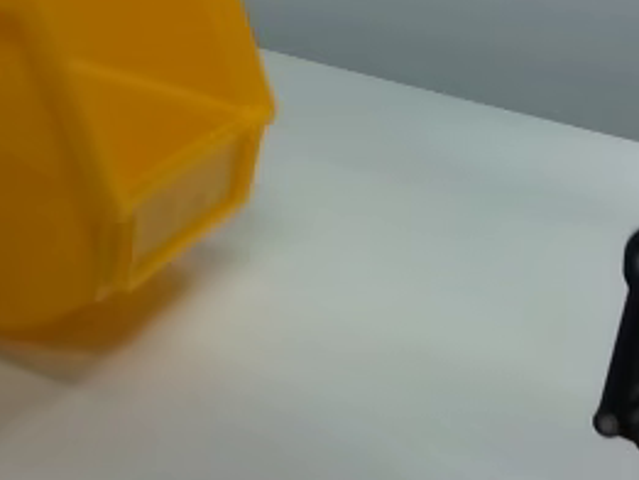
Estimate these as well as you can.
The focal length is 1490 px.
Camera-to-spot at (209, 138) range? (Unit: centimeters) 50.6 cm.
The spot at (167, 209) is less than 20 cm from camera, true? Nope.
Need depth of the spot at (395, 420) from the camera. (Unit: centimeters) 47.3 cm.
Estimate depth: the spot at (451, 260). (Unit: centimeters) 61.3 cm.
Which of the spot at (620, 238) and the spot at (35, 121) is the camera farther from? The spot at (620, 238).
